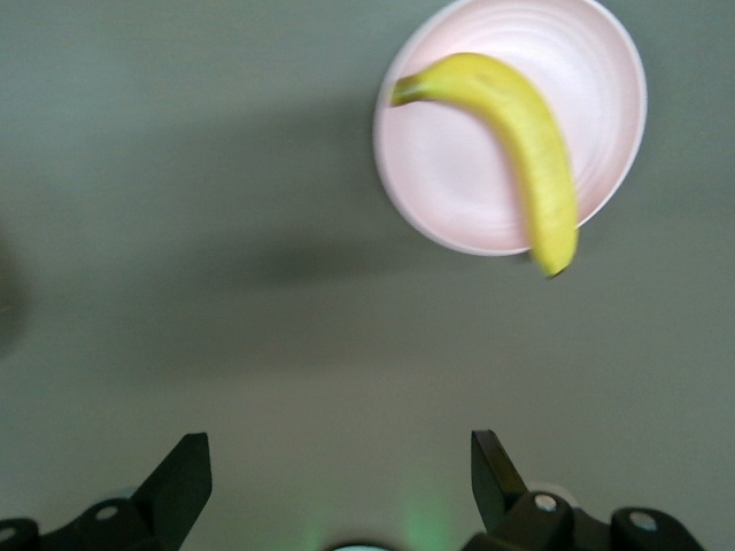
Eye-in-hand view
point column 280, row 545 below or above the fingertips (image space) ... below
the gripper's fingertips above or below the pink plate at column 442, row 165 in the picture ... below
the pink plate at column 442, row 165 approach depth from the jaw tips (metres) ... 0.220
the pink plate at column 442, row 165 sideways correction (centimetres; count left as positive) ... -7.3
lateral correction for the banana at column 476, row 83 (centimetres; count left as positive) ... -8.7
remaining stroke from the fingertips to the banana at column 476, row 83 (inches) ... 6.7
